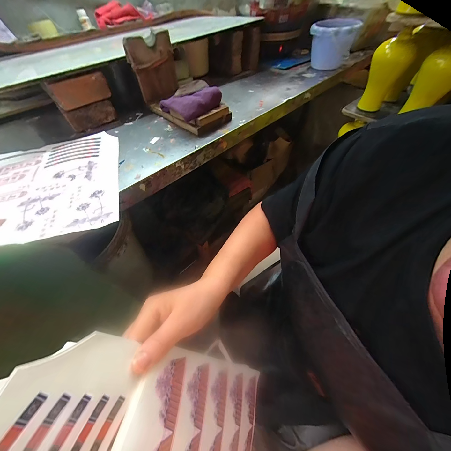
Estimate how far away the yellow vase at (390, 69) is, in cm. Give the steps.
Endpoints: (413, 28), (357, 108)
True span ~ 30.2 cm
Span in pixels = sqrt((413 - 357)**2 + (108 - 28)**2) = 98 px
Focal length ~ 190 px
Depth = focal length * true span / span in pixels = 190 * 30.2 / 98 = 58.6 cm
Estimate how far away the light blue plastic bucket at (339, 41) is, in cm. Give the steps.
Endpoints: (309, 30), (360, 30)
True span ~ 19.3 cm
Span in pixels = 360 - 309 = 51 px
Depth = focal length * true span / span in pixels = 190 * 19.3 / 51 = 71.9 cm
